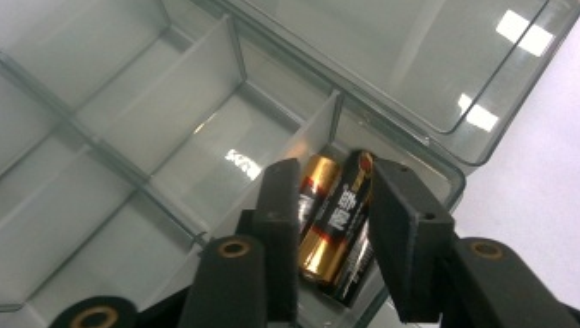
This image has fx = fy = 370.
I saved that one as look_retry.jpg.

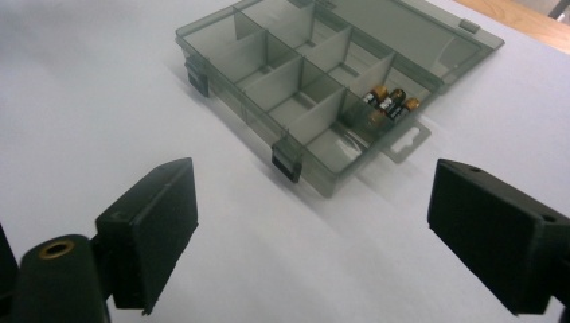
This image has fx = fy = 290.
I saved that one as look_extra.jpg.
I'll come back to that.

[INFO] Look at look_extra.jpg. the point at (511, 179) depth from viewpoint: 23.3 cm
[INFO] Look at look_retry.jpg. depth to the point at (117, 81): 17.3 cm
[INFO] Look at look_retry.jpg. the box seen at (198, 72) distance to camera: 13.9 cm
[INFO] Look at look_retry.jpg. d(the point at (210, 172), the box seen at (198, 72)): 4.1 cm
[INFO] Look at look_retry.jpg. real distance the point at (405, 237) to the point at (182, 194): 10.5 cm
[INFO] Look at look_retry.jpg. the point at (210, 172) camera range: 15.6 cm
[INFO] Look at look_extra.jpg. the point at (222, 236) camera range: 20.6 cm
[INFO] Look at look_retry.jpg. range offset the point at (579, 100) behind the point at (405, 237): 9.1 cm
